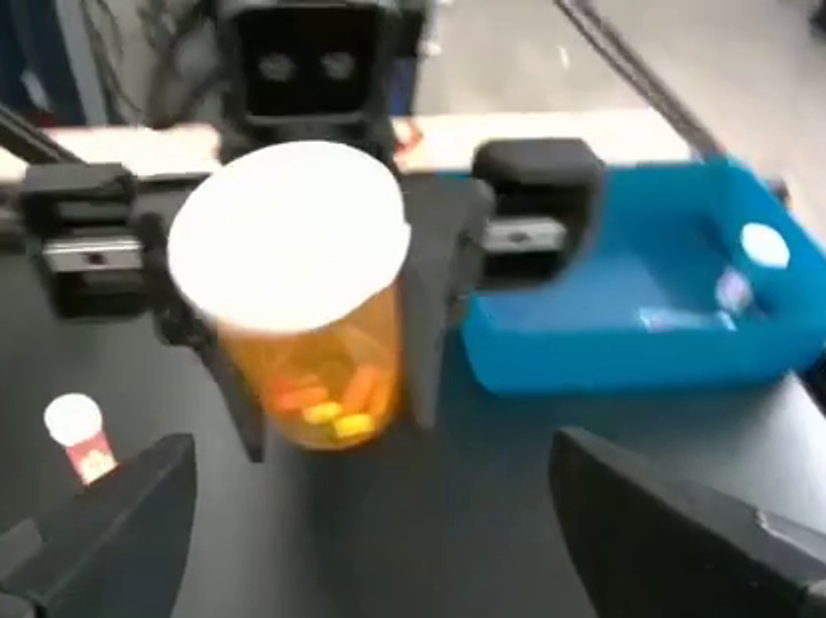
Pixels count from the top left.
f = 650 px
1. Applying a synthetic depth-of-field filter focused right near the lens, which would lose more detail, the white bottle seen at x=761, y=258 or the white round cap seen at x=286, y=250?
the white bottle
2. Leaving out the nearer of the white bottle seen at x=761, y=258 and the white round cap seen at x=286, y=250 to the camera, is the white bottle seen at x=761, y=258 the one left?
yes
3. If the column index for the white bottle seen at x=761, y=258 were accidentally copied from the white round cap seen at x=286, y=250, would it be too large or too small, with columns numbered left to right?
too small
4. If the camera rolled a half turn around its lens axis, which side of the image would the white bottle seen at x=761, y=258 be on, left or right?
left
